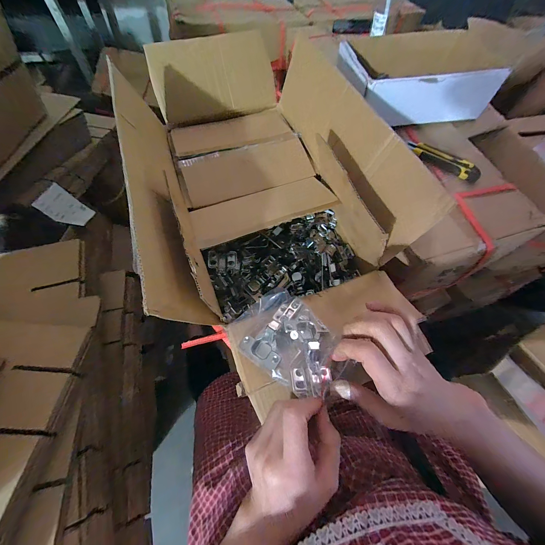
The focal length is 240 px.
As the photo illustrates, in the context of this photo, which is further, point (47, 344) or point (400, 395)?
point (47, 344)

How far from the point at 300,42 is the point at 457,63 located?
1.353 feet

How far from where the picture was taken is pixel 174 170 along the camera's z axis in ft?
1.606

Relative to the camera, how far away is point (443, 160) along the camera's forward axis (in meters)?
0.533

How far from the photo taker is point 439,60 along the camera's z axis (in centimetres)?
62.6

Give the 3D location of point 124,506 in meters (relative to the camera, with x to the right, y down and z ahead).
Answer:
(-0.223, 0.352, 0.368)

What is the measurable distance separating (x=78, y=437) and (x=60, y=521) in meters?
0.082

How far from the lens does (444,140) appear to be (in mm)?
588

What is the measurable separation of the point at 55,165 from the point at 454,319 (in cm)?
139.6

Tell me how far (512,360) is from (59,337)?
3.587 ft

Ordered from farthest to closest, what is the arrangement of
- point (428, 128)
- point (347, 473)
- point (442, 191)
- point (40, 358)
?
point (428, 128), point (40, 358), point (442, 191), point (347, 473)

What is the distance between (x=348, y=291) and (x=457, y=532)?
0.259m

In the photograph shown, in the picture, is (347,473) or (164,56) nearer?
(347,473)

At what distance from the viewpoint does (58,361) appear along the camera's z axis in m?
0.376

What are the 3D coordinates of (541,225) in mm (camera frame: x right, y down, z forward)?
(513, -89, 465)

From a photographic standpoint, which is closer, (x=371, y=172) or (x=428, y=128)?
(x=371, y=172)

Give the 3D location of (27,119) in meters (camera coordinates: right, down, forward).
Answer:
(-0.622, -0.389, 0.620)

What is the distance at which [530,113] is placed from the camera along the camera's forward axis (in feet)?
2.616

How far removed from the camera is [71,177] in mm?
720

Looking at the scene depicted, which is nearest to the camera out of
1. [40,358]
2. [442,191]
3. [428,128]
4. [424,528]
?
[424,528]

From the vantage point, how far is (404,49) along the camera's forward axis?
0.687 meters

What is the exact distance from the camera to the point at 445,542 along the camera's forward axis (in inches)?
8.08

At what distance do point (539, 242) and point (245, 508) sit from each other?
2.790 ft
